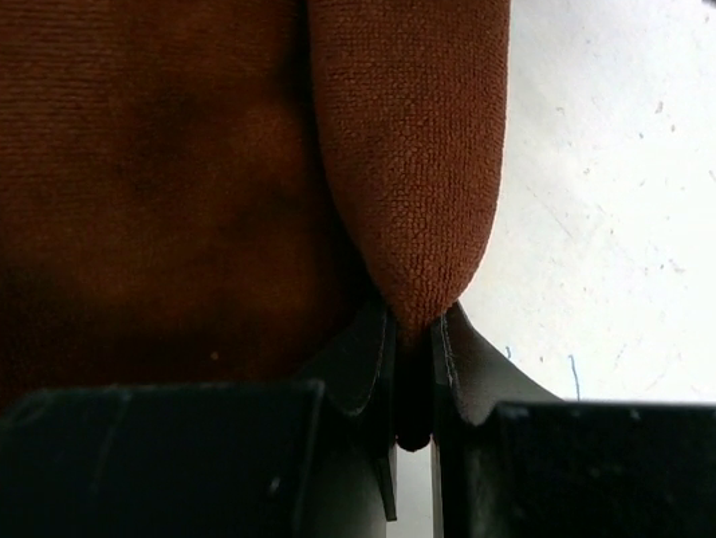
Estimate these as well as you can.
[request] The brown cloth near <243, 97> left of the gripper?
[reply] Yes.
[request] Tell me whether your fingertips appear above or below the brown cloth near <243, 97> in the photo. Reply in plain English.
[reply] The fingertips appear below the brown cloth near <243, 97> in the photo.
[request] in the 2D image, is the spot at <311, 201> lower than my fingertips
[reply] No.
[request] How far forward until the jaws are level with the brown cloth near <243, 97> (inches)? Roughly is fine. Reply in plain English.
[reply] The brown cloth near <243, 97> lies ahead of the gripper tips, along the gripper axis, by 1 inch.
